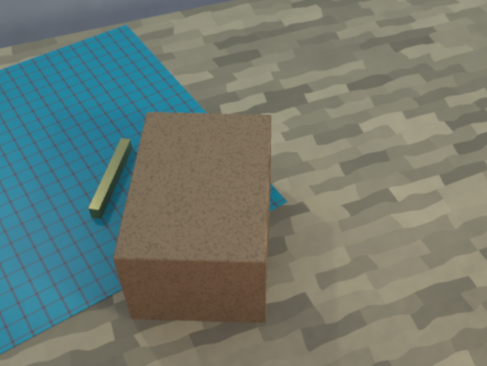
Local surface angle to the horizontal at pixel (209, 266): 90°
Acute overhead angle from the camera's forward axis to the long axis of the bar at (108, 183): 13°
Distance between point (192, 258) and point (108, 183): 6.5 inches
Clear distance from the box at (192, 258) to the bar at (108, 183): 1.4 inches
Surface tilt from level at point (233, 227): 0°
